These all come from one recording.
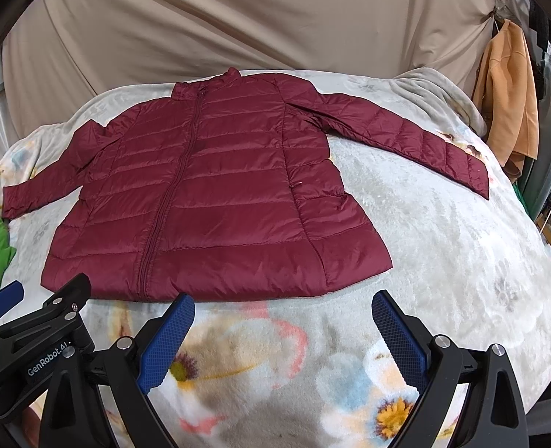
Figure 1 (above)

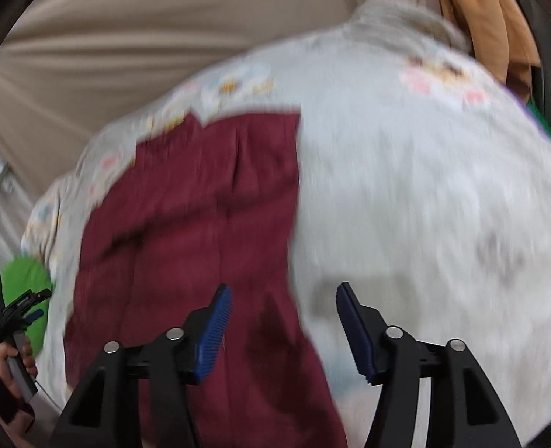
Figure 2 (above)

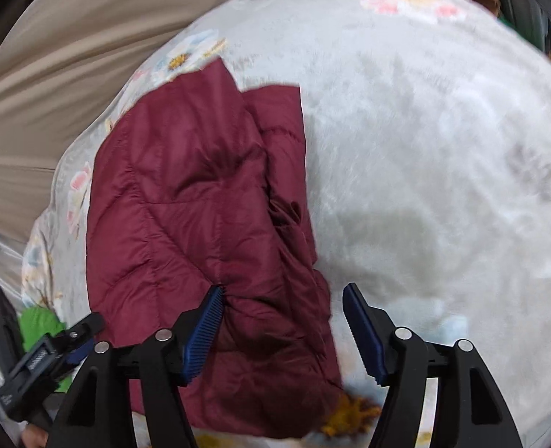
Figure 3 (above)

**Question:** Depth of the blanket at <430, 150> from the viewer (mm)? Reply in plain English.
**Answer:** The camera is separated from the blanket at <430, 150> by 136 mm.

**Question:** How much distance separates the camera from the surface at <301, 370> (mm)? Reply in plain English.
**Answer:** The surface at <301, 370> lies at roughly 100 mm from the camera.

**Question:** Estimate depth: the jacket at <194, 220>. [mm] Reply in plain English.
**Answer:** The estimated depth of the jacket at <194, 220> from the camera is 130 mm.

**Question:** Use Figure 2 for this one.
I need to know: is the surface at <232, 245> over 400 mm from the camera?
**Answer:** no

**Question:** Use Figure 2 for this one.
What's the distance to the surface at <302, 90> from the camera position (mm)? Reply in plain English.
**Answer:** The camera's distance to the surface at <302, 90> comes out to 372 mm.

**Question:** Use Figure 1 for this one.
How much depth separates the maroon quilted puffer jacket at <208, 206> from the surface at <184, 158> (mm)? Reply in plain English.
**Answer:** Along the optical axis, the surface at <184, 158> is offset behind the maroon quilted puffer jacket at <208, 206> by 81 mm.

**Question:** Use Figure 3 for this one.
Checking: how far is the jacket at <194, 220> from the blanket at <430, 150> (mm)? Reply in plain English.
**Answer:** The vector from the jacket at <194, 220> to the blanket at <430, 150> has a length of 172 mm.

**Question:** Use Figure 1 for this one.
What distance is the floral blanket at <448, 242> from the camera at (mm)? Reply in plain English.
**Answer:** The range from the camera to the floral blanket at <448, 242> is 264 mm.

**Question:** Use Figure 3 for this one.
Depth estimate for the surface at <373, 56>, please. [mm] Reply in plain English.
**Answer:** The z-distance from the camera to the surface at <373, 56> is 189 mm.

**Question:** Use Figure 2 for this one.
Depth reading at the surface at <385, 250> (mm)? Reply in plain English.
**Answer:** The estimated depth of the surface at <385, 250> from the camera is 186 mm.

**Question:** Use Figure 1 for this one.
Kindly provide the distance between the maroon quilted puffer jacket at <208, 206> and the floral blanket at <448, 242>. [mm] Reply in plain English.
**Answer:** The maroon quilted puffer jacket at <208, 206> and the floral blanket at <448, 242> are 344 mm apart.

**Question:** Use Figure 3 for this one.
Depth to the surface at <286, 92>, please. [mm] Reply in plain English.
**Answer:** From the look of it, the surface at <286, 92> is 151 mm from the camera.

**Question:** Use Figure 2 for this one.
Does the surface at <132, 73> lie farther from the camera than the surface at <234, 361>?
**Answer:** yes

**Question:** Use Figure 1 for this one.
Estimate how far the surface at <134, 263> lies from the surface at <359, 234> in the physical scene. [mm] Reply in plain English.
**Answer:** A string stretched from the surface at <359, 234> to the surface at <134, 263> would measure 268 mm.

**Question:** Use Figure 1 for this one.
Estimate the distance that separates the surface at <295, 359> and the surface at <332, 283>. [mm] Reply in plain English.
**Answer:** The direct distance between the surface at <295, 359> and the surface at <332, 283> works out to 86 mm.

